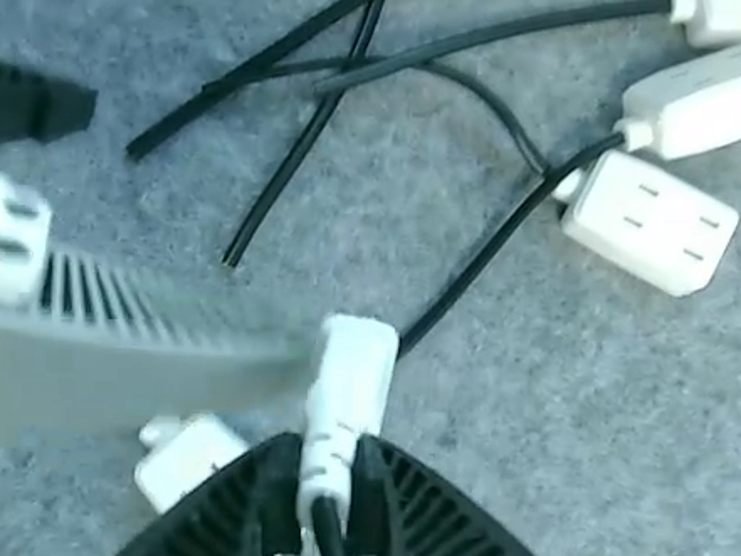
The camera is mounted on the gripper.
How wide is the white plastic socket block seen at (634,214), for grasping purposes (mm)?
about 34 millimetres

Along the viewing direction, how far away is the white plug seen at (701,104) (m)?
about 0.251 metres

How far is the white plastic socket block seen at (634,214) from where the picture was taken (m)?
about 0.256 metres

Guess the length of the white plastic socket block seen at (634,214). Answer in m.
about 0.051 metres

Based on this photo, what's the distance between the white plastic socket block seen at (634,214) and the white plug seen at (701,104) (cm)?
about 4.1 centimetres

